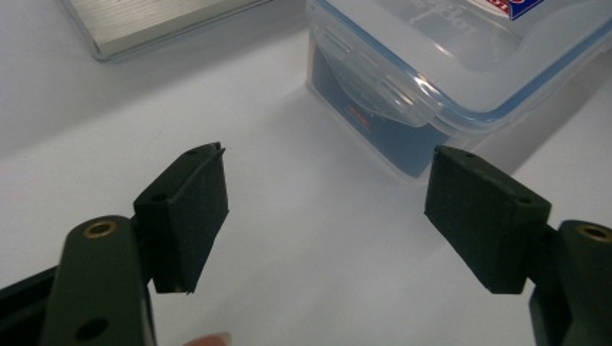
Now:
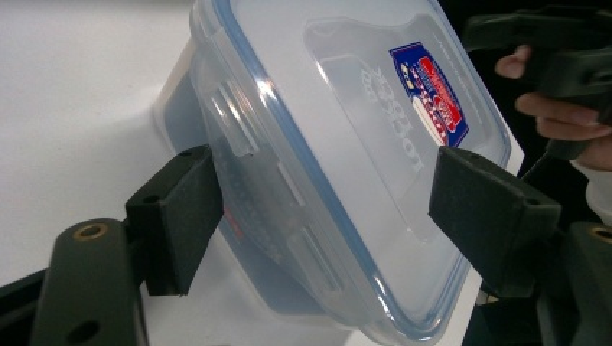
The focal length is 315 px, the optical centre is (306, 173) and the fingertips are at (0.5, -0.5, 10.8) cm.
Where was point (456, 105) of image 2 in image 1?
out of view
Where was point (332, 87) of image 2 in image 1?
[380, 4]
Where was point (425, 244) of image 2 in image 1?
[487, 73]
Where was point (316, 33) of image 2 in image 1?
out of view
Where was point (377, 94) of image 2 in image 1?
[425, 2]
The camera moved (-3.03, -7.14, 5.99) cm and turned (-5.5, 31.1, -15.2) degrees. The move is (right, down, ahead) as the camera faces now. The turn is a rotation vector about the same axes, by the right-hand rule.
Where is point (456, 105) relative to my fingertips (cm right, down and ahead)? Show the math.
Match in image 1: out of view, so can't triangulate
Depth ≈ 15.8 cm
Right of the camera = (x − centre x) × depth / focal length = (456 − 306) × 15.8 / 315 = 7.5 cm
Down from the camera = (y − centre y) × depth / focal length = (105 − 173) × 15.8 / 315 = -3.4 cm
Offset = (right, down, depth) − fingertips = (7.5, -3.4, 15.8) − (0.5, -0.5, 10.8) = (7.0, -2.9, 5.0) cm
Between the fingers? no
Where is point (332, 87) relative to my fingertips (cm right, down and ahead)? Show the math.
Match in image 1: (380, 4)
Lens distortion: small
With the camera's turn undone = (380, 4) rotated by (5.5, -31.1, 15.2) degrees = (255, -31)
Parallax in y = -31 − 87 = -118 px
Pixels from centre = -31 − 173 = -204 px
Depth = (focal length × move down − pixels from centre × move ahead) / parallax = (315 × (-7.14) − (-204) × 5.99) / (-118) = (-2249.1 − (-1221.96)) / (-118) = -1027.14 / (-118) = 8.7 cm
Right of the camera = (x − centre x) × depth / focal length = (332 − 306) × 8.7 / 315 = 0.7 cm
Down from the camera = (y − centre y) × depth / focal length = (87 − 173) × 8.7 / 315 = -2.4 cm
Offset = (right, down, depth) − fingertips = (0.7, -2.4, 8.7) − (0.5, -0.5, 10.8) = (0.2, -1.9, -2.1) cm
Between the fingers? no
